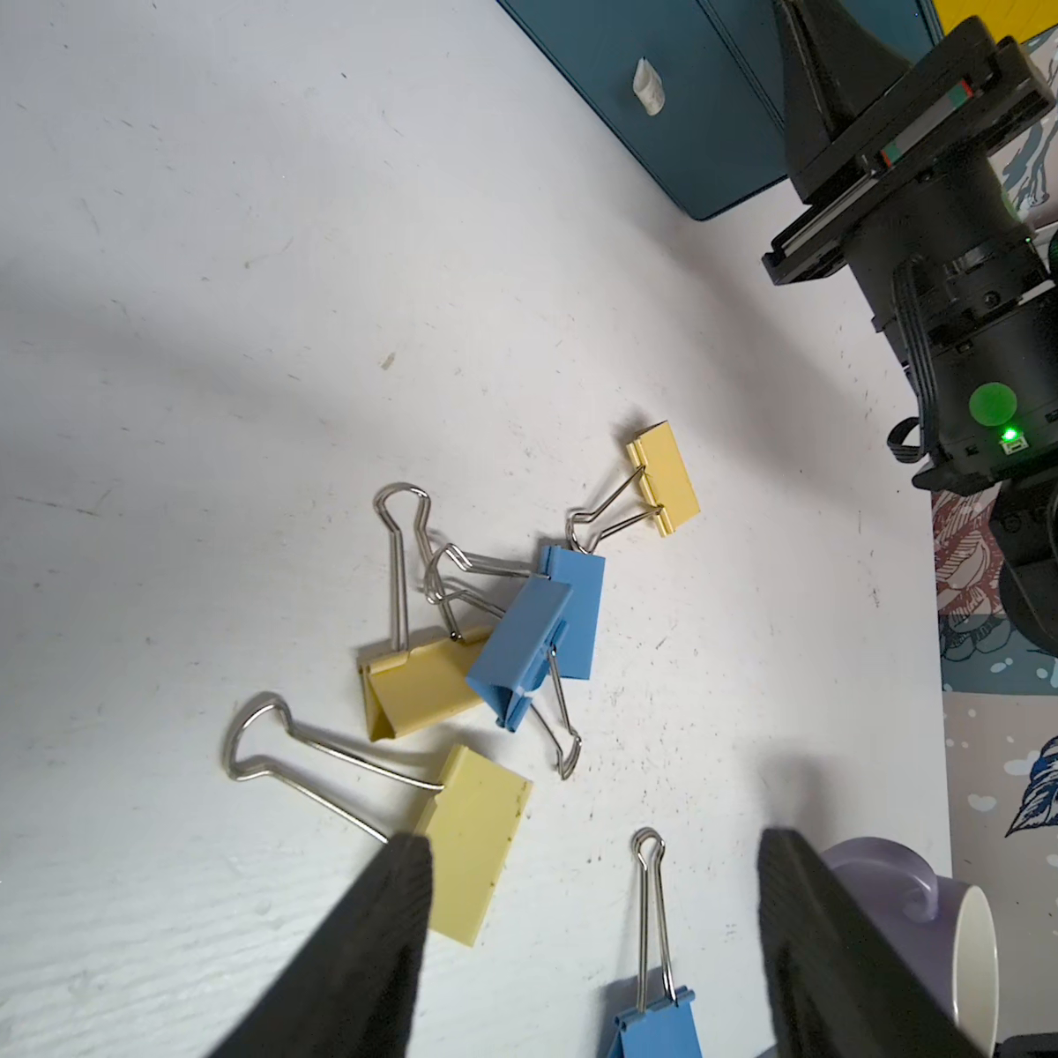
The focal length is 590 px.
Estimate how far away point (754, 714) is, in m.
0.378
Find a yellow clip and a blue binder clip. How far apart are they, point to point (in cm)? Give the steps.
Yellow clip: pixel (669, 494), depth ≈ 31.3 cm
Blue binder clip: pixel (657, 1023), depth ≈ 26.3 cm
Gap in the image plane ≈ 22.2 cm
Depth gap = 31.3 - 26.3 = 5.0 cm
Straight-line distance = √(gap in the image plane² + depth gap²) = √(22.2² + 5.0²) = 22.8 cm
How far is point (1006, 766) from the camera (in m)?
0.670
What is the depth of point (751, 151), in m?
0.332
